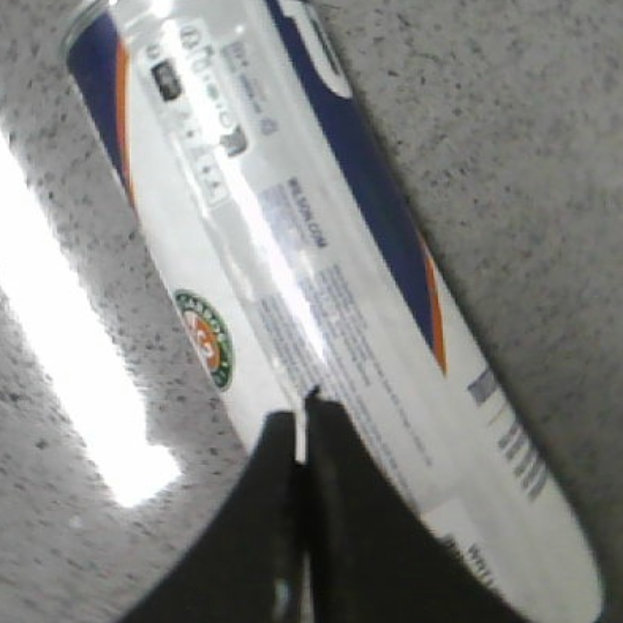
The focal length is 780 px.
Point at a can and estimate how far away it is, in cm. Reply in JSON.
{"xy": [294, 263], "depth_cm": 19.3}
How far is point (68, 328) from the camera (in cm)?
26.2
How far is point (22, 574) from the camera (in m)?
0.26
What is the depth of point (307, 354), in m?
0.19
